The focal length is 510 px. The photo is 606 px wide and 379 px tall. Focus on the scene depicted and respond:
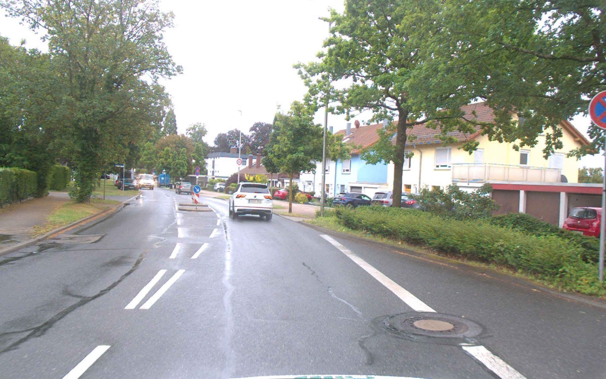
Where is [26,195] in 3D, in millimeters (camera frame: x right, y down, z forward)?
(-15649, 464, 28287)

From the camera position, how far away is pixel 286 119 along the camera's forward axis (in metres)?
30.5

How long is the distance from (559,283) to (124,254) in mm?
8696

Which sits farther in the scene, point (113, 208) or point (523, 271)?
point (113, 208)

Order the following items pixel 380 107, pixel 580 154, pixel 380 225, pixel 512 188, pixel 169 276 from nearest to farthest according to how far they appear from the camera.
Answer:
1. pixel 169 276
2. pixel 580 154
3. pixel 380 225
4. pixel 380 107
5. pixel 512 188

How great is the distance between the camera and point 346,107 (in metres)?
21.6

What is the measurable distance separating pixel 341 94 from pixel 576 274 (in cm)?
1438

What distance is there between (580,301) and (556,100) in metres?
7.89

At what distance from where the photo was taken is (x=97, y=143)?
87.1 ft

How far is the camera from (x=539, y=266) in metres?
8.48

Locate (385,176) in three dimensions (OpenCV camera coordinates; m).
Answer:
(7.58, -0.96, 50.12)

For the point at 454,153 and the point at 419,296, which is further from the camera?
the point at 454,153

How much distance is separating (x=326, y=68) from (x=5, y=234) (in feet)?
37.3

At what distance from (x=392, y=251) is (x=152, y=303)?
702 cm

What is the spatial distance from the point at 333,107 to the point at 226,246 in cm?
1071

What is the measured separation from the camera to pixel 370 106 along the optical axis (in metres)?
21.1

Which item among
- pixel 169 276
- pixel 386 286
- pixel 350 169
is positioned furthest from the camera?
pixel 350 169

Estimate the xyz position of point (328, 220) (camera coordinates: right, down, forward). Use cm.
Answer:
(79, 128, 1992)

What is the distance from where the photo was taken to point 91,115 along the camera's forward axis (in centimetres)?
2266

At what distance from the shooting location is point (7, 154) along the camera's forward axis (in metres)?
32.5

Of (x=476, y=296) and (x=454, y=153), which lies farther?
(x=454, y=153)

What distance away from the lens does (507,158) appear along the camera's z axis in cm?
3591

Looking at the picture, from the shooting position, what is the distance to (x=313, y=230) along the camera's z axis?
18.1 meters
